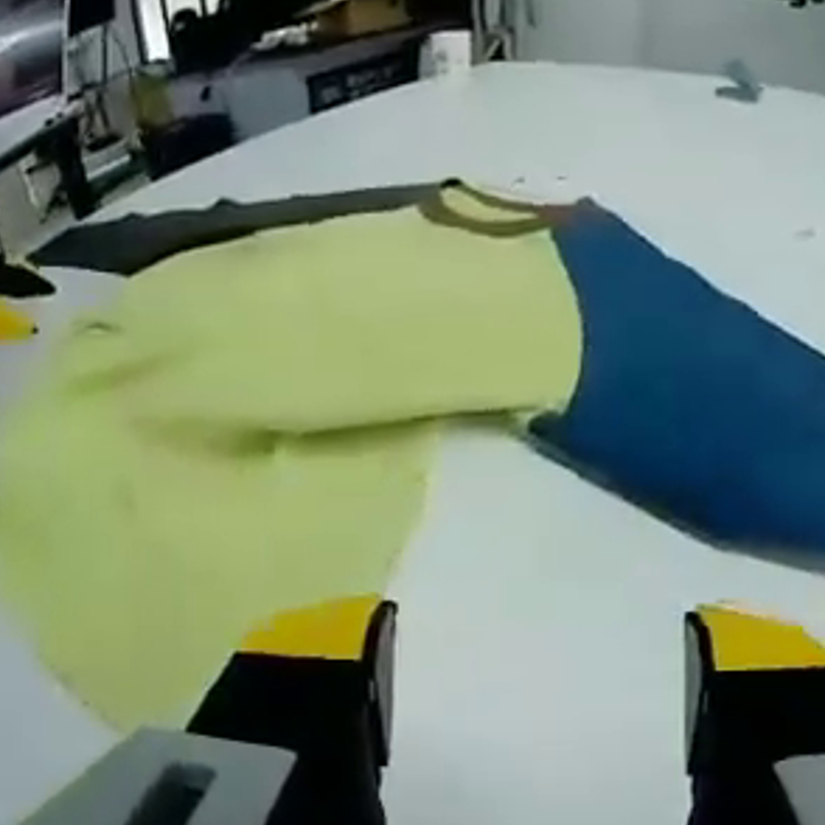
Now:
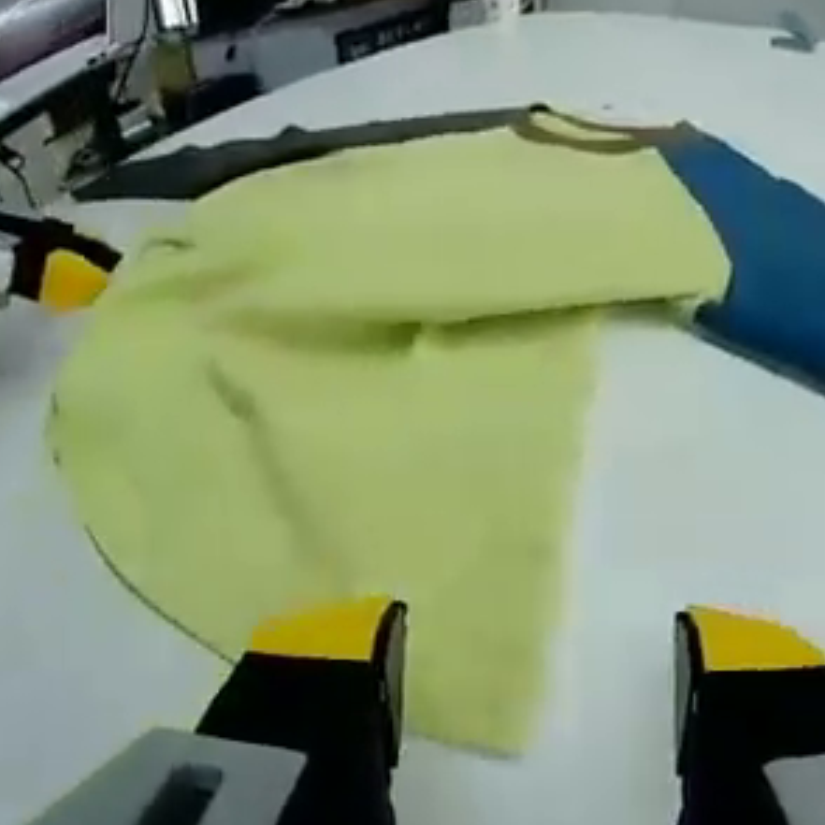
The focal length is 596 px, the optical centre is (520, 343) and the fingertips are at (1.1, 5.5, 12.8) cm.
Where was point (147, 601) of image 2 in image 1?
[58, 676]
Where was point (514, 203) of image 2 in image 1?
[402, 294]
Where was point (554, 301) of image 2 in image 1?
[399, 412]
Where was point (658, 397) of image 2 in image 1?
[484, 518]
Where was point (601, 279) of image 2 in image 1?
[452, 386]
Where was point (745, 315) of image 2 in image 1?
[586, 426]
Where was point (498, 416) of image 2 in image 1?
[330, 529]
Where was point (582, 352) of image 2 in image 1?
[420, 464]
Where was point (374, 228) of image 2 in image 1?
[268, 323]
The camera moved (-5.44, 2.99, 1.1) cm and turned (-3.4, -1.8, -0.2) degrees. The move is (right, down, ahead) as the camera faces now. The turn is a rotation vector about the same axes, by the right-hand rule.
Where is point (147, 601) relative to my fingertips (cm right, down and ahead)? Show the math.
Match in image 1: (58, 676)
Lens distortion: too large to triangulate
Estimated depth ≈ 14.1 cm
Right of the camera ≈ -11.2 cm
Down from the camera ≈ 7.8 cm
From the fingertips = (right, down, depth) - fingertips = (-11.2, 7.8, 14.1) - (1.1, 5.5, 12.8) = (-12.3, 2.3, 1.3) cm
Between the fingers? no
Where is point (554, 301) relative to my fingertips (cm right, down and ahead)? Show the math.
Match in image 1: (399, 412)
Lens distortion: small
Corrected for the turn = (399, 412) rotated by (3.4, 1.8, 0.2) degrees = (419, 376)
Shift in x = 419 - 554 = -135 px
Pixels from centre = 419 - 520 = -101 px
Depth = (focal length * move right - pixels from centre * move ahead) / shift = (596 * (-5.44) - (-101) * 1.1) / (-135) = (-3242.24 - (-111.1)) / (-135) = -3131.14 / (-135) = 23.2 cm
Right of the camera = (x - centre x) * depth / focal length = (554 - 520) * 23.2 / 596 = 1.3 cm
Down from the camera = (y - centre y) * depth / focal length = (301 - 343) * 23.2 / 596 = -1.6 cm
From the fingertips = (right, down, depth) - fingertips = (1.3, -1.6, 23.2) - (1.1, 5.5, 12.8) = (0.2, -7.1, 10.4) cm
Between the fingers? no
